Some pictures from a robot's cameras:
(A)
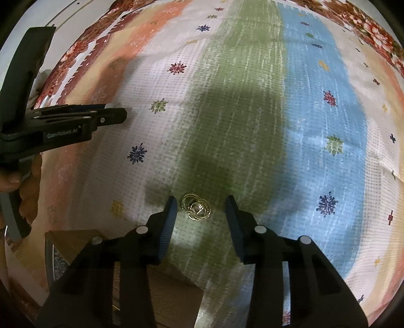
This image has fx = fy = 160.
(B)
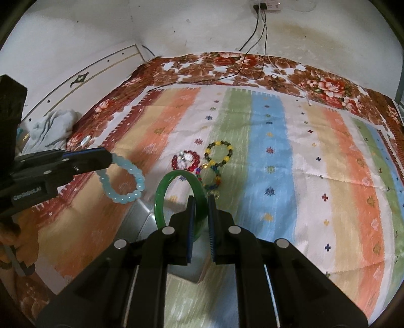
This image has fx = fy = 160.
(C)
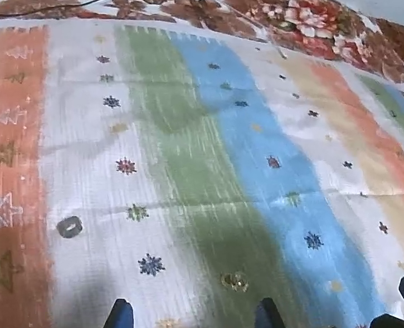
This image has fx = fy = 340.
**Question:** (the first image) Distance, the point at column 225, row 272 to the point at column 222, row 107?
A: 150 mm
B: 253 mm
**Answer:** A

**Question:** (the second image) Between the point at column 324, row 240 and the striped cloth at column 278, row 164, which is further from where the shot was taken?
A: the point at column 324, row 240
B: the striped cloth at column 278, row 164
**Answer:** B

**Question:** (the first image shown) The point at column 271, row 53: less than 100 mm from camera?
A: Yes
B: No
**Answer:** B

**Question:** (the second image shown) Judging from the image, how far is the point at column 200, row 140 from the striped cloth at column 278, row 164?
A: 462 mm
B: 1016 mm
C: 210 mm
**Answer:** C

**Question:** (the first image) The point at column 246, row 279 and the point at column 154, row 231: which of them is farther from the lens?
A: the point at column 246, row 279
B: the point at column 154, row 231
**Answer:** A

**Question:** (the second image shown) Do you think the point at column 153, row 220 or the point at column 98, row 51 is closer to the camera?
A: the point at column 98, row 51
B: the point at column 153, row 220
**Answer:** B

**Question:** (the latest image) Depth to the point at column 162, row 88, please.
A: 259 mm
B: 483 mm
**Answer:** B

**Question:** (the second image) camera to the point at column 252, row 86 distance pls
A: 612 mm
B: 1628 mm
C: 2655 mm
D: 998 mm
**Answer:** A

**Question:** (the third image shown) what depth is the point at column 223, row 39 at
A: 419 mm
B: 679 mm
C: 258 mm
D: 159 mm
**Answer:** B

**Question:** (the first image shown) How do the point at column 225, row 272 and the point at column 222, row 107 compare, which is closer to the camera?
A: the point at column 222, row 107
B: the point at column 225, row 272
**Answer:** B

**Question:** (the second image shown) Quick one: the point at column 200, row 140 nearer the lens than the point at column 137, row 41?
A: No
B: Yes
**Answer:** B

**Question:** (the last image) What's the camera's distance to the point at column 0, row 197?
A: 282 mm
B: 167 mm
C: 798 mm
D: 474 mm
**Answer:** A

